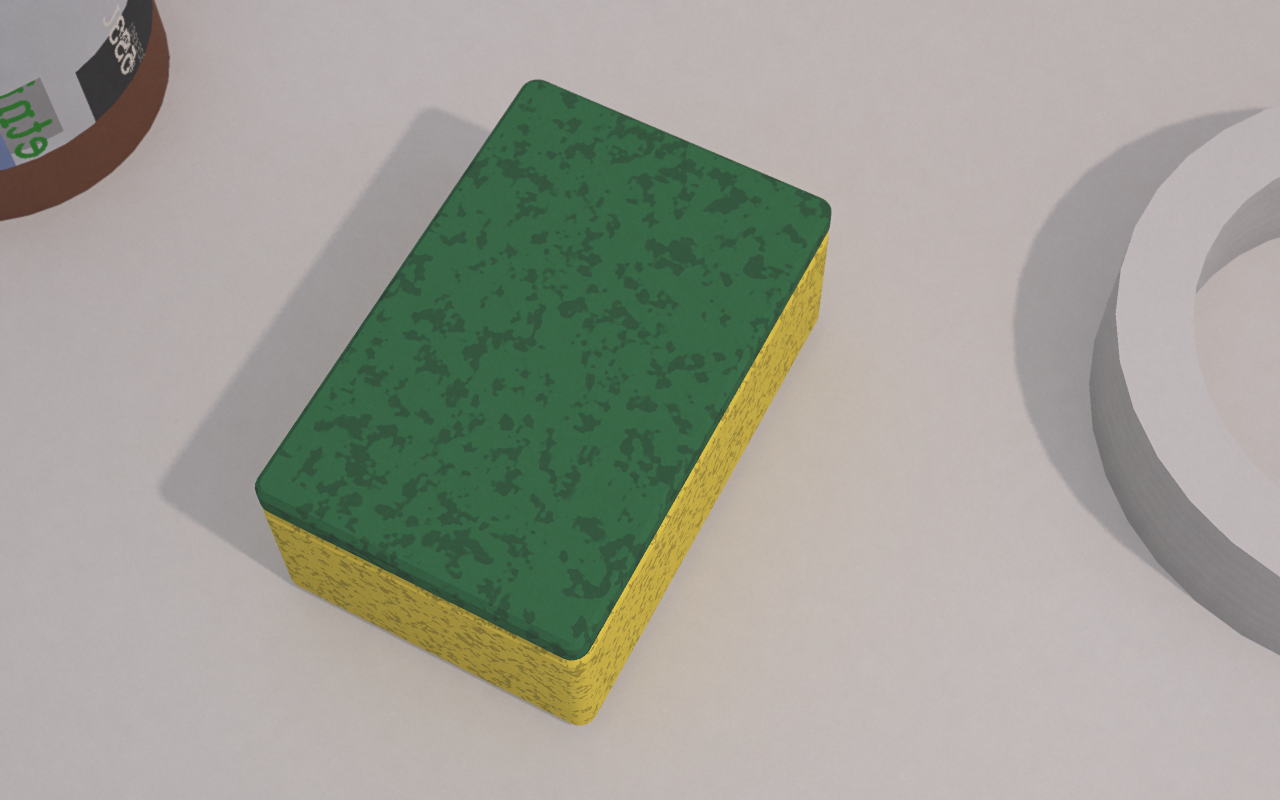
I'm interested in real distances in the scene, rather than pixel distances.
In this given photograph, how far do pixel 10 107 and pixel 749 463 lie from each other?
139 mm

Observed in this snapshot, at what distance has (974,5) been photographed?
39.5cm

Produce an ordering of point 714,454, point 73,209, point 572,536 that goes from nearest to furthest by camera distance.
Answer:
point 572,536
point 714,454
point 73,209

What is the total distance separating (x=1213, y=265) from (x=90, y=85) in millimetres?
198

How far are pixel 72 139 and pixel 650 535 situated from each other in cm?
13.5

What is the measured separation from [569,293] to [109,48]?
0.099m

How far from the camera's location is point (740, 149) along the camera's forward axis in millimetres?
380

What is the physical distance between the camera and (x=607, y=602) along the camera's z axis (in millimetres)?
301

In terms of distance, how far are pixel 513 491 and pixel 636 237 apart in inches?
1.90

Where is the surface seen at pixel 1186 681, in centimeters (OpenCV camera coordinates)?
(8.8, 4.5, 33.1)

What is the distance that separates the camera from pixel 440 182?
378mm

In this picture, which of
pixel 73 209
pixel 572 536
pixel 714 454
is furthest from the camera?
pixel 73 209

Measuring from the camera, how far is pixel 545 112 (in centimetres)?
34.1

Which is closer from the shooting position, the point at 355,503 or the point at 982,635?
the point at 355,503

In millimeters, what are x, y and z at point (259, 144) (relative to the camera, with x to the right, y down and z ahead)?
(-70, -47, 382)

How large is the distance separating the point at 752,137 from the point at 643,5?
1.45 inches

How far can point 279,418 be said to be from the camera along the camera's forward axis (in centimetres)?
35.5

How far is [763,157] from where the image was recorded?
379mm

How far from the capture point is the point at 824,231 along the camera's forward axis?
1.089 feet

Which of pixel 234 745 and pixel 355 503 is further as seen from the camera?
pixel 234 745

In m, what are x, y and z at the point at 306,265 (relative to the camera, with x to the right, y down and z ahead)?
(-0.060, -0.024, 0.370)

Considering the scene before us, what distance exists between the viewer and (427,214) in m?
0.374

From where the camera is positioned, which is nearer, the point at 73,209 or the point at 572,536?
the point at 572,536
